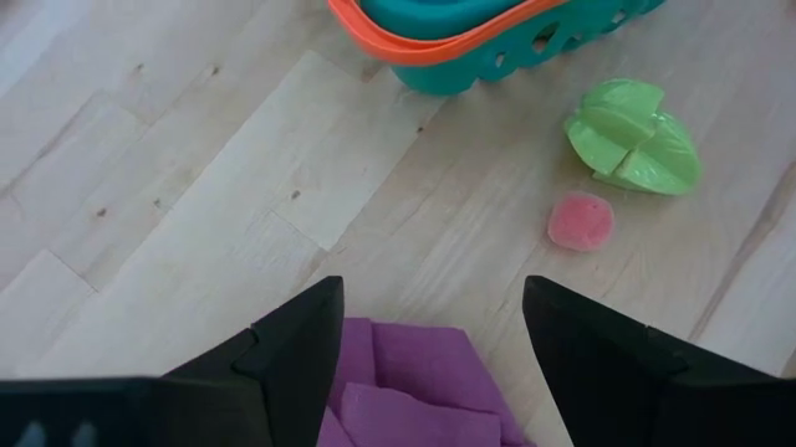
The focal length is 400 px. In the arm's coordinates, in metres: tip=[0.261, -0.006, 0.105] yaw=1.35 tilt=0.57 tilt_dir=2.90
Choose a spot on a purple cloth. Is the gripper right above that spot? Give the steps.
Purple cloth: pixel (396, 353)
Spot straight below the gripper: (418, 308)
Error right in the picture ≈ -0.012 m
Error up in the picture ≈ -0.022 m
Picture right, in the arm's axes = (cos(yaw), sin(yaw)) = (cos(1.35), sin(1.35)) = (0.219, 0.976)
Picture up, in the arm's axes = (-sin(yaw), cos(yaw)) = (-0.976, 0.219)
Move = error right × picture right + error up × picture up = -0.012 × (0.219, 0.976) + (-0.022) × (-0.976, 0.219) = (0.019, -0.017) m
Goal = tip + move = (0.261, -0.006) + (0.019, -0.017) = (0.280, -0.023) m
Length of the move = √(0.019² + (-0.017)²) = 0.025 m
Lined up (within 0.02 m)? 0.025 ≥ 0.02, so no
